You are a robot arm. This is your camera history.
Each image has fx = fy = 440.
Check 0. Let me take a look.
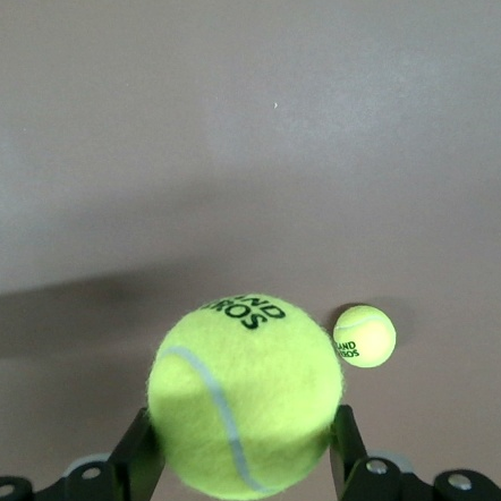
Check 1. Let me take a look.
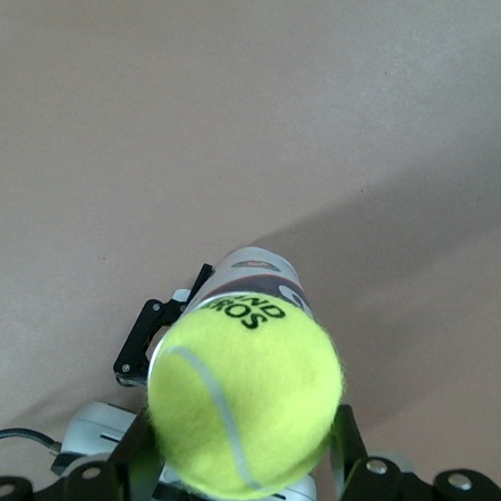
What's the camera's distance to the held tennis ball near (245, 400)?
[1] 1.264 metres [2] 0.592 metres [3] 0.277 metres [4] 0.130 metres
[4] 0.130 metres

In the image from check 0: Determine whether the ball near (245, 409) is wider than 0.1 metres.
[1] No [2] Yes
[1] No

